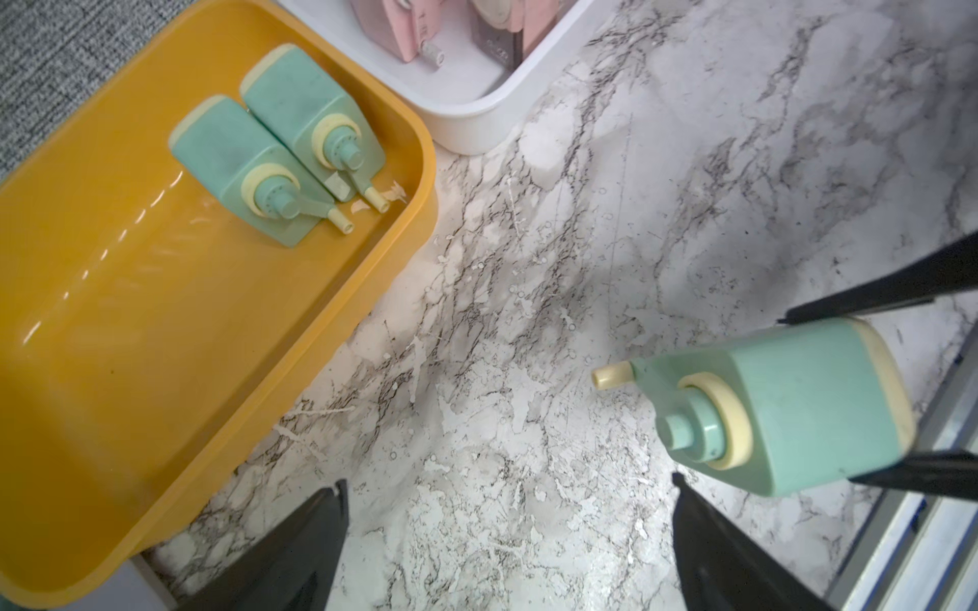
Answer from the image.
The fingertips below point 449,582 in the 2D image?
No.
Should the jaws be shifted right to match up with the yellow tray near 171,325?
No.
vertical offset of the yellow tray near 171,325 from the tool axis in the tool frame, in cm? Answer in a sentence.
The TCP, moving up or down in the gripper's own frame to center on the yellow tray near 171,325, needs to go 4.6 cm down.
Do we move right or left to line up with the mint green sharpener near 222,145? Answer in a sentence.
To reach the mint green sharpener near 222,145, the hand has to go left.
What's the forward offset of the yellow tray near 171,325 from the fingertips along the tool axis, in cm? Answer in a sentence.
The along-axis distance from the fingertips to the yellow tray near 171,325 works out to 17.8 cm.
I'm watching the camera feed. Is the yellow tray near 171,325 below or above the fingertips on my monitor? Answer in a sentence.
The yellow tray near 171,325 appears above the fingertips in the 2D image.
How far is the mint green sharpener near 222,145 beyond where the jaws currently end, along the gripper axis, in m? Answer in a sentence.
Moving straight along its axis, the tool tip reaches the level of the mint green sharpener near 222,145 after 0.170 m.
